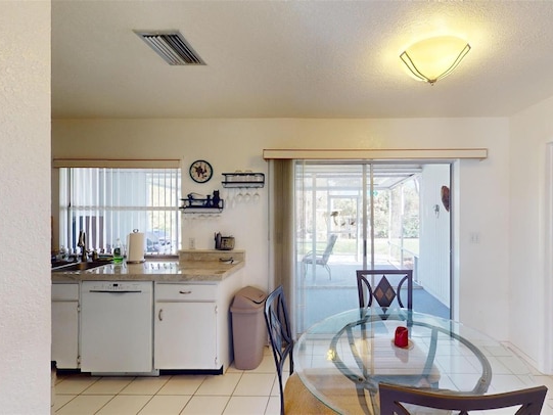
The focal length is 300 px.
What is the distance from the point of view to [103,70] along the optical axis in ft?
7.39

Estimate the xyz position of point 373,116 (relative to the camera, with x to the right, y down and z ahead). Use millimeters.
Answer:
(1051, -986, 3256)

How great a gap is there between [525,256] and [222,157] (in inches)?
130

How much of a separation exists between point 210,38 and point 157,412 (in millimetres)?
2604

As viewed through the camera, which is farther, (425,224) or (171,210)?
(425,224)

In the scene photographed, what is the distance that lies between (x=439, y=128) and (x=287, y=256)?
2185 mm

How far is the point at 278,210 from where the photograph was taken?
11.1ft

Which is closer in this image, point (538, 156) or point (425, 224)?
point (538, 156)

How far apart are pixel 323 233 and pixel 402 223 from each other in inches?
44.3

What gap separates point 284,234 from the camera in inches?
132

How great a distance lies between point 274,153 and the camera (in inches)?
129

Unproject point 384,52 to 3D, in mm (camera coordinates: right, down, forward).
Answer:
(692, -986, 1921)

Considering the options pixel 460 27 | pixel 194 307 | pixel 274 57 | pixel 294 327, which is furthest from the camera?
pixel 294 327

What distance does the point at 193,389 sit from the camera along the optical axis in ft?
8.32

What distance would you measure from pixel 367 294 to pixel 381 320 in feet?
4.08

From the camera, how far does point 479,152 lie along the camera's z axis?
3184 millimetres

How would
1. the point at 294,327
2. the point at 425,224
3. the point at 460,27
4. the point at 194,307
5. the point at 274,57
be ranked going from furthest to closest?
the point at 425,224, the point at 294,327, the point at 194,307, the point at 274,57, the point at 460,27

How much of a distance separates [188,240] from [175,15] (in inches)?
93.1

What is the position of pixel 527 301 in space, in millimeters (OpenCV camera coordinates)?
(2470, 919, 2927)

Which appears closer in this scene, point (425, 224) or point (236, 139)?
point (236, 139)

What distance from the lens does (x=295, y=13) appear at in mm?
1575

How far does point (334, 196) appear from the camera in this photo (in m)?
3.55

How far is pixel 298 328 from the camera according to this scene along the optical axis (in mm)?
3385
